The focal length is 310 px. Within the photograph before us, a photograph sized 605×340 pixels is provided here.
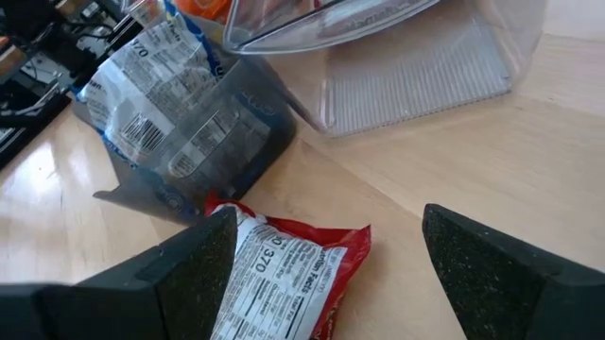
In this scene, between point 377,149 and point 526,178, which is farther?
point 377,149

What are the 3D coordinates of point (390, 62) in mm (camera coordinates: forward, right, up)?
(250, 71, 88)

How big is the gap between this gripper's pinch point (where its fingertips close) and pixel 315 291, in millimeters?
57

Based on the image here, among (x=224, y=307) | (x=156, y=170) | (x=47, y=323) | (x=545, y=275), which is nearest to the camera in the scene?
(x=47, y=323)

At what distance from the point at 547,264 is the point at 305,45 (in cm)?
12.5

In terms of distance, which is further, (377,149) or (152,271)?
(377,149)

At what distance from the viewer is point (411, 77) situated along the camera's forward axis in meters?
0.231

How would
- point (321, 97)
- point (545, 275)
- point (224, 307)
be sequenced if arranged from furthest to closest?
point (321, 97), point (224, 307), point (545, 275)

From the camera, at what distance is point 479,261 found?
0.078 meters

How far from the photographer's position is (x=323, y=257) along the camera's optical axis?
161mm

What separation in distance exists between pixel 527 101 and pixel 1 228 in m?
0.645

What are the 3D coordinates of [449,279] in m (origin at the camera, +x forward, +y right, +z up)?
(0.091, 0.044, -0.033)

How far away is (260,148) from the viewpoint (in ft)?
0.790

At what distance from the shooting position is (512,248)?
0.073 metres

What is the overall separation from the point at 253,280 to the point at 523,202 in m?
0.143

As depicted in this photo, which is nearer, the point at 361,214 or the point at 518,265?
the point at 518,265

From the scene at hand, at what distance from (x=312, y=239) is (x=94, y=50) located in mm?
644

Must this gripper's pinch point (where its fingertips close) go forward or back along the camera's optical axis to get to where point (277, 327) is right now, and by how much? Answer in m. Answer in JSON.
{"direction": "forward", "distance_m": 0.035}

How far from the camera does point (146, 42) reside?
0.199m

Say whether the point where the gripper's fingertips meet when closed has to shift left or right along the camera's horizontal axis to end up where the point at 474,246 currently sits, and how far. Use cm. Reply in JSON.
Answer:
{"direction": "right", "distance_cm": 3.4}

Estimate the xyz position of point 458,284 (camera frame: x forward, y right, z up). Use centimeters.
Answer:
(8.7, 4.4, -3.3)

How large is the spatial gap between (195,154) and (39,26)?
0.528m

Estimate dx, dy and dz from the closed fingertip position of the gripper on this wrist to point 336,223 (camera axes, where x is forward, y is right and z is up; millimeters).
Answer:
(88, 10, -16)

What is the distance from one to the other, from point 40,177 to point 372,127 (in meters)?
0.534

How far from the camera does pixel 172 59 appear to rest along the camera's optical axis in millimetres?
199

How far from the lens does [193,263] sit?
0.071 metres

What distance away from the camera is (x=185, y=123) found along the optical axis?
198 millimetres
